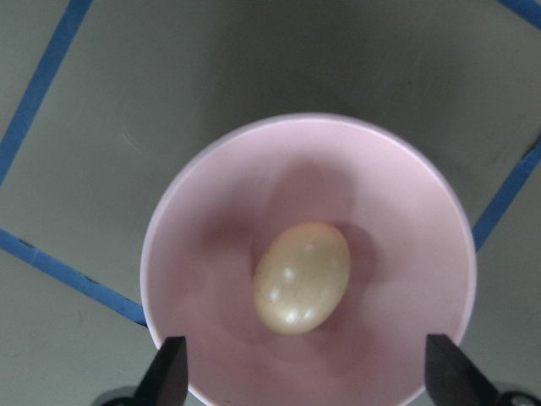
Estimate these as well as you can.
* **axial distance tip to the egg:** 2.0 cm.
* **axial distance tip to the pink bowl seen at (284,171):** 3.2 cm.
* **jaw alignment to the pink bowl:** Left by 0.7 cm, then up by 7.0 cm.
